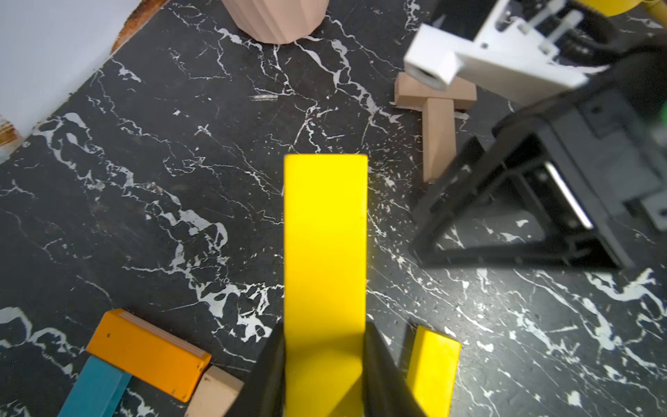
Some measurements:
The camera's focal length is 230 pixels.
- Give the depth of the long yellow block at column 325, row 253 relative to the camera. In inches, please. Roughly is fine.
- 3 inches
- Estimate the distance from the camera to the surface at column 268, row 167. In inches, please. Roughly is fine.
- 9 inches
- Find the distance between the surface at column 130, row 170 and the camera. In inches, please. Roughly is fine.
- 9 inches
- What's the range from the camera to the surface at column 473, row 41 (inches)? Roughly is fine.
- 5 inches
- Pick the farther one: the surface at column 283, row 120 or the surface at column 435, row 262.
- the surface at column 283, row 120
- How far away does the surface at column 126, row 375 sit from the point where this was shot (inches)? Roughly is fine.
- 7 inches
